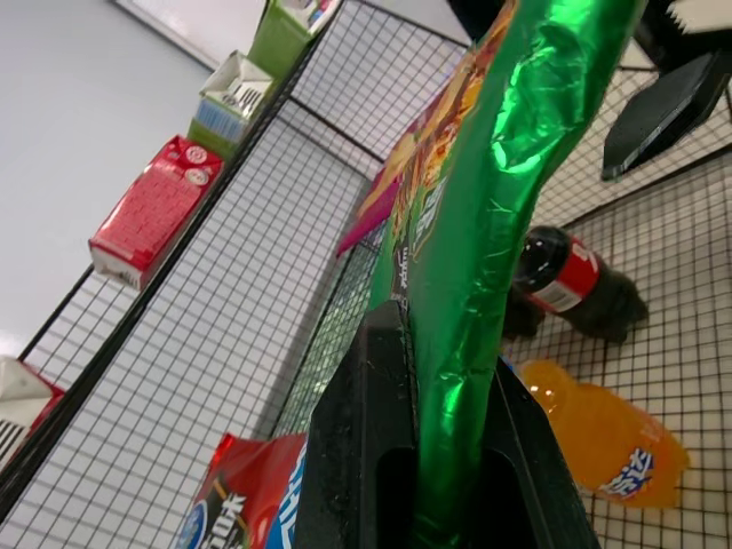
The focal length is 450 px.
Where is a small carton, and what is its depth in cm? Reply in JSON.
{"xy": [130, 245], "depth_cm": 28.9}
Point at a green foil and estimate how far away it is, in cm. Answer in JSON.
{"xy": [524, 140], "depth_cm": 5.8}
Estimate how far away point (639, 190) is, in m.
0.424
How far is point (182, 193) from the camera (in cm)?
31.5
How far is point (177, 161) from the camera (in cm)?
32.2
